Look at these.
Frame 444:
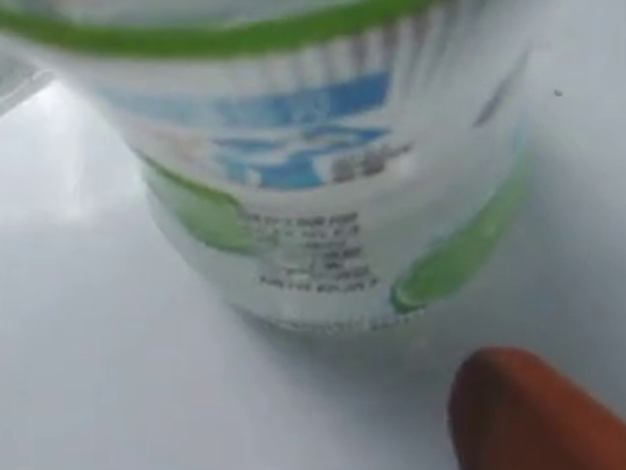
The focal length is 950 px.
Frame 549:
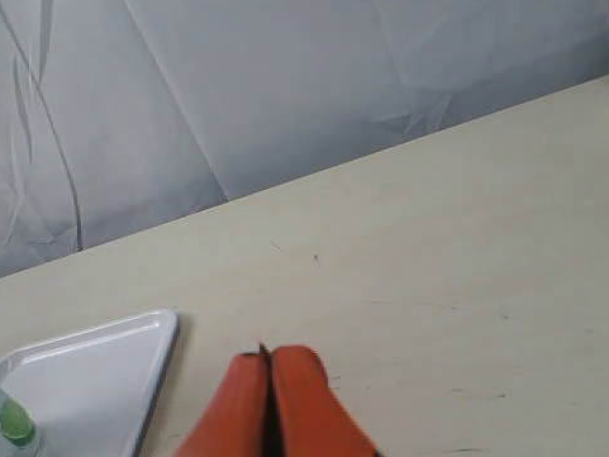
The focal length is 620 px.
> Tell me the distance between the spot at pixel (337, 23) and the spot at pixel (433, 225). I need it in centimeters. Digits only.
26.6
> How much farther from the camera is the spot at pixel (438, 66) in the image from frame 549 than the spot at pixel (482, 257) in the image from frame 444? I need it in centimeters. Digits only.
51.5
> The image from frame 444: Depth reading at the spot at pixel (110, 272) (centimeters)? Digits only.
19.8
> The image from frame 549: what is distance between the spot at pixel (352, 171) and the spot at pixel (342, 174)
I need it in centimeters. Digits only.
1.1
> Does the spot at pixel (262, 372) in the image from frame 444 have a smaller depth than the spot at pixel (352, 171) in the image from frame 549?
Yes
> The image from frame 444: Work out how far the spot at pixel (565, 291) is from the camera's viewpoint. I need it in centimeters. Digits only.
19.1
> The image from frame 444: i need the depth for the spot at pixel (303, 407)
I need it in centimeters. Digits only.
18.9
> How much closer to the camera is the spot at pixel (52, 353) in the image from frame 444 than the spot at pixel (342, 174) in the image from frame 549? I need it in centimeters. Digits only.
47.1
